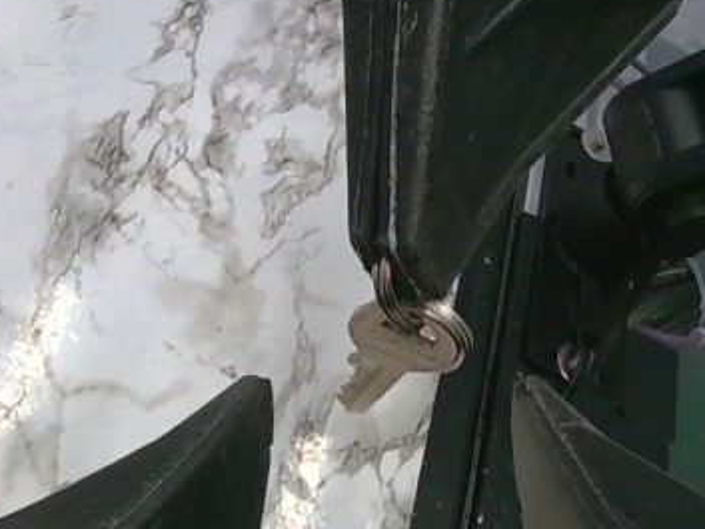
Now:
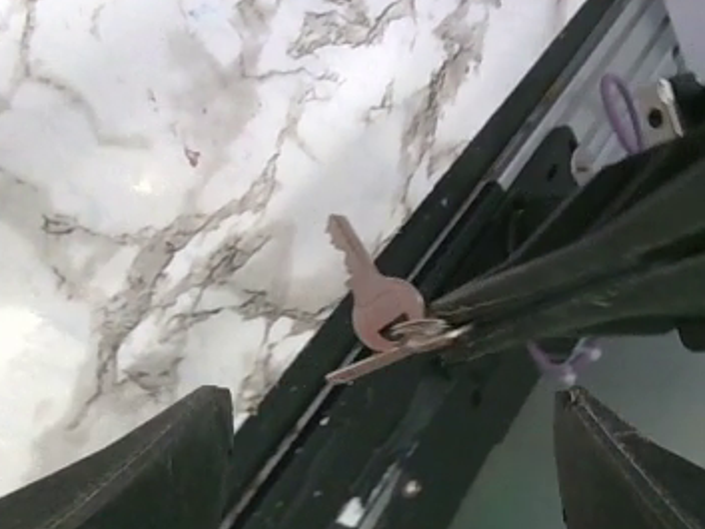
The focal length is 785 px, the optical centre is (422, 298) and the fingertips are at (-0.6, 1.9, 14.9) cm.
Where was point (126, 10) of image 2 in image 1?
[113, 295]
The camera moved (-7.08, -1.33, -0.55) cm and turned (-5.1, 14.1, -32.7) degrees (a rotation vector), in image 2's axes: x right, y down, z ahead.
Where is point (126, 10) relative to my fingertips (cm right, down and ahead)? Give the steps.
Same point in image 1: (113, 295)
Lens distortion: small
Without the rotation = (113, 295) rotated by (5.1, -14.1, 32.7) degrees = (-52, -29)
Disparity in x = -52 - 126 = -178 px
Pixels from centre = -52 - 422 = -474 px
Depth = (focal length × move right - pixels from centre × move ahead) / disparity = (785 × (-7.08) - (-474) × (-0.55)) / (-178) = (-5557.8 - 260.7) / (-178) = -5818.5 / (-178) = 32.7 cm
Right of the camera ≈ -12.5 cm
Down from the camera ≈ -12.1 cm
Offset = (right, down, depth) - fingertips = (-12.5, -12.1, 32.7) - (-0.6, 1.9, 14.9) = (-11.9, -14.0, 17.8) cm
Is that point where the fingertips would close? no
